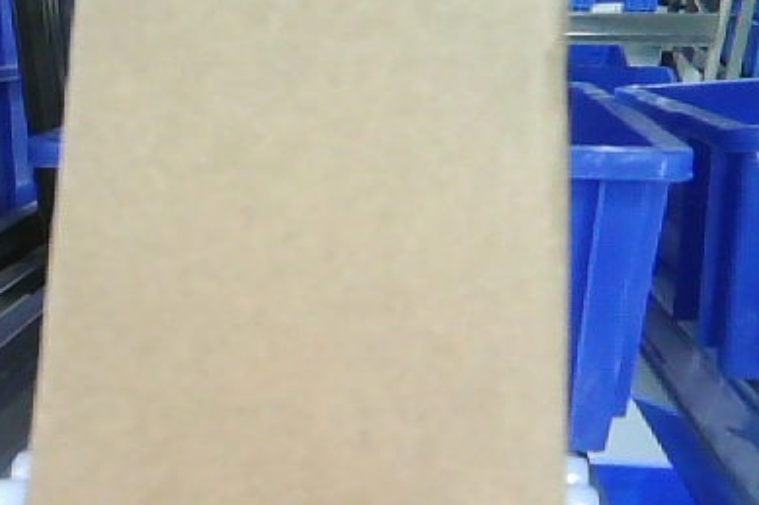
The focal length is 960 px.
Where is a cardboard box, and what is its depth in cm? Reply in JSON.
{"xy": [297, 439], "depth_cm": 8.6}
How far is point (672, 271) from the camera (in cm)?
73.7
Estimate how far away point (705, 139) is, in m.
0.630
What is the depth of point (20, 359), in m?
0.687
